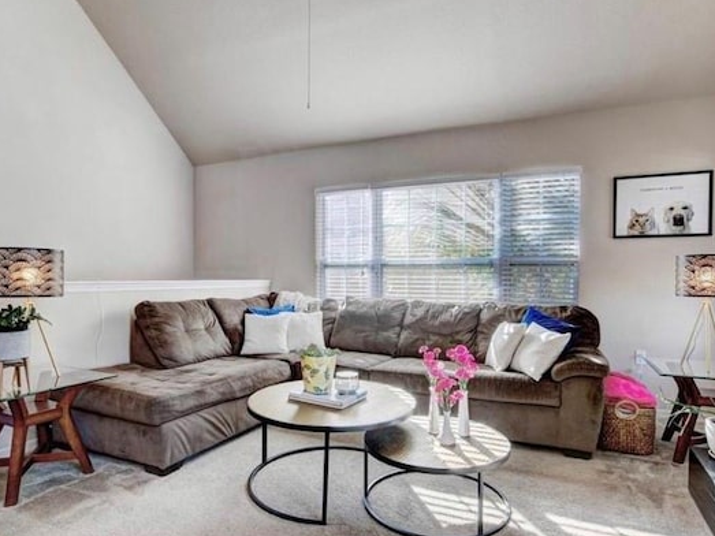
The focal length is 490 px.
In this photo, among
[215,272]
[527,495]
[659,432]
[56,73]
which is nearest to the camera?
[527,495]

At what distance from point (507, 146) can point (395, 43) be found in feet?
4.42

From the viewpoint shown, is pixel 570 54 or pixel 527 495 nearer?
pixel 527 495

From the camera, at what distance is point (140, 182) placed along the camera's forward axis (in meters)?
4.99

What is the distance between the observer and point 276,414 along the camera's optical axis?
234cm

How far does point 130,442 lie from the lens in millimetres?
2767

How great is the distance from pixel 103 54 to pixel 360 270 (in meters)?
3.16

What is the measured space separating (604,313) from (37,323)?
13.8ft

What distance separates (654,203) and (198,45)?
3.96 meters

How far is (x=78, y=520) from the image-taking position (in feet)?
7.26

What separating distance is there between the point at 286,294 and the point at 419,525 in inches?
111

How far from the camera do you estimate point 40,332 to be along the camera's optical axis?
3197 mm

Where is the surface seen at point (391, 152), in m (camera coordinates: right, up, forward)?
(0.33, 1.14, 4.84)

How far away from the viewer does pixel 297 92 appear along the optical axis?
448 centimetres

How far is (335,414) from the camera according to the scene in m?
2.37

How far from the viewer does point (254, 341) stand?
402 cm

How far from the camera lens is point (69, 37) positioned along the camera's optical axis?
4187 mm

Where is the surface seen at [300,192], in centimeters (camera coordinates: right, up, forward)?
(-62, 82, 527)

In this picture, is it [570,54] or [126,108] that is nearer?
[570,54]

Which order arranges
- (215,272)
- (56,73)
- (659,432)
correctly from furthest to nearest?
(215,272) > (56,73) > (659,432)

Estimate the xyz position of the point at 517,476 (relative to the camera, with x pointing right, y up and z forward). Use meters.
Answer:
(0.88, -1.15, 2.73)

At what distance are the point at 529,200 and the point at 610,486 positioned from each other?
2.38 metres

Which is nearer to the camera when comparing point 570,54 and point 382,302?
point 570,54
